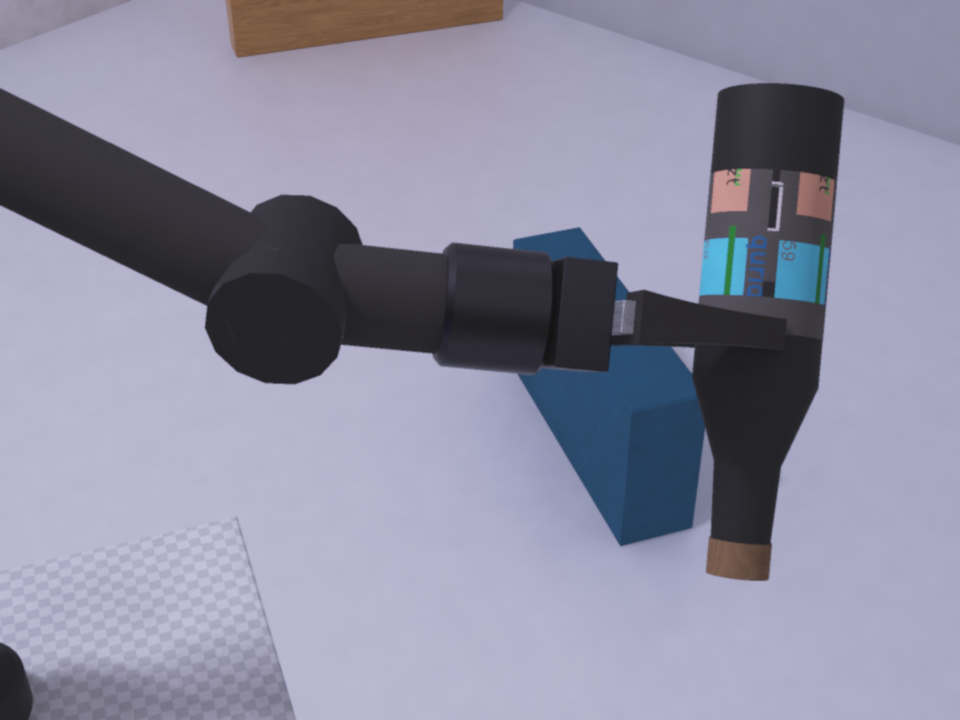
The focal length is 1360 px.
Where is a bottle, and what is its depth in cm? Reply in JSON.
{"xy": [770, 279], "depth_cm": 62.3}
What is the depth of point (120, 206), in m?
0.587
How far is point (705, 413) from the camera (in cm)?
64.6
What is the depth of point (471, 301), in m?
0.602
